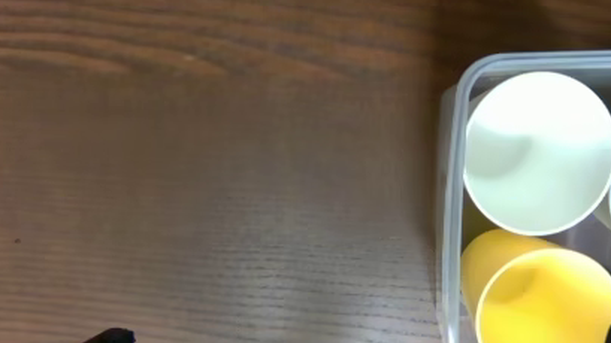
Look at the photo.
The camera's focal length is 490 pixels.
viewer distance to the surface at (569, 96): 21.5 cm
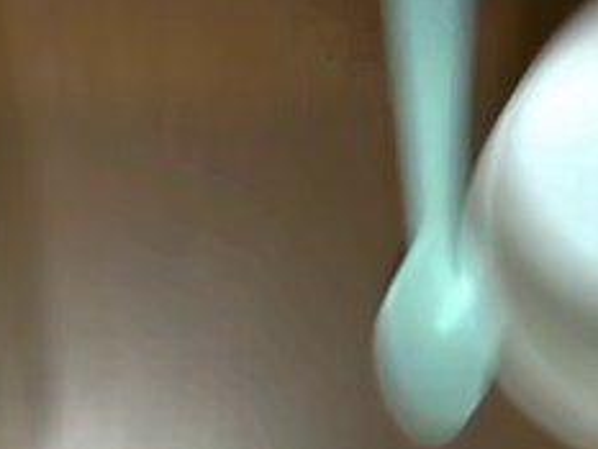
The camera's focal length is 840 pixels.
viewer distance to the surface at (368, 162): 25.2 cm
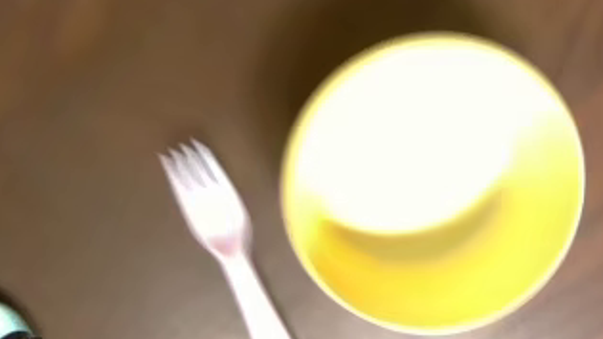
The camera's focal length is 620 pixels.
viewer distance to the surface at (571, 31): 28.7 cm
